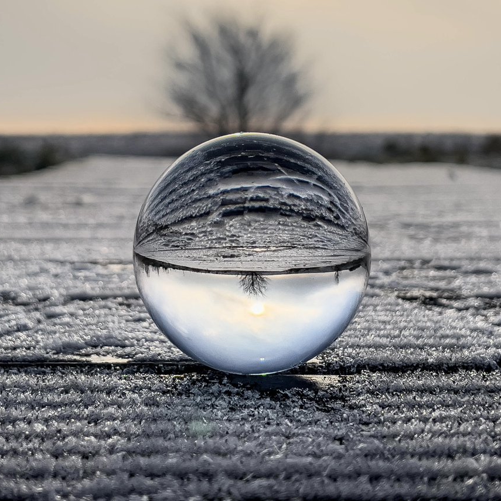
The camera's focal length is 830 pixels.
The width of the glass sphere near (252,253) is eight centimetres.
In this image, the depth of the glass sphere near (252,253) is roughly twenty-eight centimetres.
